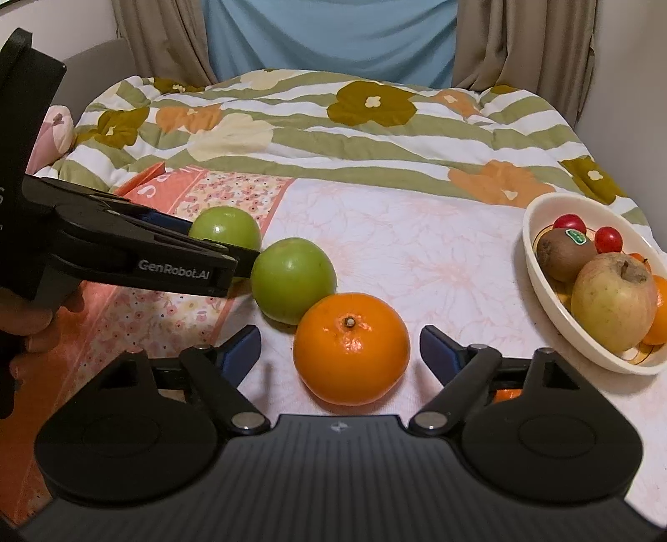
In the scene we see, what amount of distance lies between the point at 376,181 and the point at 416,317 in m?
0.454

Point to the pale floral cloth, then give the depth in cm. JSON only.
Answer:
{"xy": [417, 250], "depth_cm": 24.2}

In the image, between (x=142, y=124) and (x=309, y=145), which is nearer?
(x=309, y=145)

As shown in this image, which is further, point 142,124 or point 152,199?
point 142,124

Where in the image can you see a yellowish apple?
(612, 299)

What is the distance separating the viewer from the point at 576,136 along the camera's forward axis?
75.4cm

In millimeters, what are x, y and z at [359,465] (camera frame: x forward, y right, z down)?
(45, 4, 36)

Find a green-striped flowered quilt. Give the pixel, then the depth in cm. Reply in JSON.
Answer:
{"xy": [333, 137], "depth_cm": 72.0}

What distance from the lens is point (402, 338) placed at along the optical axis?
0.150m

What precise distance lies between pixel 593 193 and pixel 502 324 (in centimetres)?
75.0

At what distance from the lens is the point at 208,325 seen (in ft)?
0.645

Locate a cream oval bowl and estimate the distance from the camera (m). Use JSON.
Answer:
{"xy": [534, 267], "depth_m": 0.185}

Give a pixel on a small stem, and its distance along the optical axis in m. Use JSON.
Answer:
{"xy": [349, 322], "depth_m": 0.143}

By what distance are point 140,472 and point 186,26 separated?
61.00 inches

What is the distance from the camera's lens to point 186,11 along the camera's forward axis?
0.911 m

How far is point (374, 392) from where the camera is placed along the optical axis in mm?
143

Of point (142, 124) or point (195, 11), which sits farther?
point (195, 11)

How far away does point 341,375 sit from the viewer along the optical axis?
0.139 metres

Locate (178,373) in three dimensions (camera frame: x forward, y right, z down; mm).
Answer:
(81, -49, 35)

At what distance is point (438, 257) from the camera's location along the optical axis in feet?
0.777

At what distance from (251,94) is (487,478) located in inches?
46.11

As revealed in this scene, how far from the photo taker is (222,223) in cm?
20.0

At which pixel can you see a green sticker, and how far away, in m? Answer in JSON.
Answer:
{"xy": [576, 237], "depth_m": 0.189}
